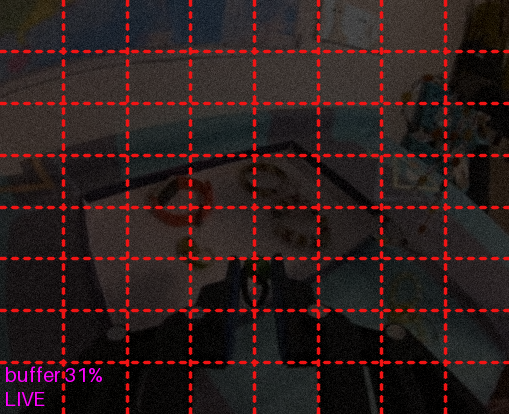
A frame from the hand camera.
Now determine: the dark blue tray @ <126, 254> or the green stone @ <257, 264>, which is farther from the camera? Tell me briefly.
Farther: the dark blue tray
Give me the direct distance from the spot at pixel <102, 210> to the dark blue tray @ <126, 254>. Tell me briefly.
They're about 6.7 centimeters apart.
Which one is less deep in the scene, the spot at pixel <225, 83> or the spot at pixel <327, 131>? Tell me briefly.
The closer one is the spot at pixel <225, 83>.
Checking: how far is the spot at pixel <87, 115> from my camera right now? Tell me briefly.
I'd estimate 26.6 centimeters.
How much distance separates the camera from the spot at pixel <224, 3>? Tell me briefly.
The spot at pixel <224, 3> sits about 26.8 centimeters away.
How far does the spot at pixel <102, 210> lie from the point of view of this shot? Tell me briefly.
24.9 centimeters.
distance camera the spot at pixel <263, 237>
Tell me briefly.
The camera is 26.4 centimeters from the spot at pixel <263, 237>.
